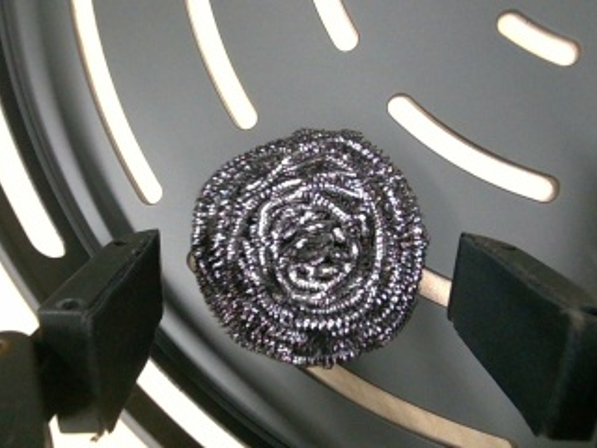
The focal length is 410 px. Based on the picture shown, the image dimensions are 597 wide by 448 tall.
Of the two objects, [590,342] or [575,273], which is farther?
[575,273]

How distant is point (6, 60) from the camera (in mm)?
136

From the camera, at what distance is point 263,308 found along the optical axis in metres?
0.10

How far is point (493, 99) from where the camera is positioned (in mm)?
131

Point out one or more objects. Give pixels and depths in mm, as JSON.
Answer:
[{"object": "round steel-wool scourer", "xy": [310, 247], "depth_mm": 94}, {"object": "dark grey quarter-round tray", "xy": [467, 103], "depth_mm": 132}]

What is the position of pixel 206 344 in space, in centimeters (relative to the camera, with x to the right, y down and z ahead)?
(-3.2, 4.1, 13.6)

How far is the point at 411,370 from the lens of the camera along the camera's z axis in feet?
0.44

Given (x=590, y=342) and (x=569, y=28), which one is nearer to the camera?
(x=590, y=342)

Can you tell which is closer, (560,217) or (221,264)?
(221,264)

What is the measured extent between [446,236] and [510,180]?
0.03 metres

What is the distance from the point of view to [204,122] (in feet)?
0.44

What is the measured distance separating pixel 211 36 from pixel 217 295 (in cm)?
9.0

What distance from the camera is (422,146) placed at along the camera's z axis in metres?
0.13

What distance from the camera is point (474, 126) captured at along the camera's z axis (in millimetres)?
132

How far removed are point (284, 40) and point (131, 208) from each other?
7.7 centimetres

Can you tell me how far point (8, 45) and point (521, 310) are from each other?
17.3 cm

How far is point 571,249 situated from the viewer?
0.13 metres

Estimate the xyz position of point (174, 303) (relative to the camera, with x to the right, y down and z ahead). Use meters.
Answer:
(-0.043, 0.027, 0.136)
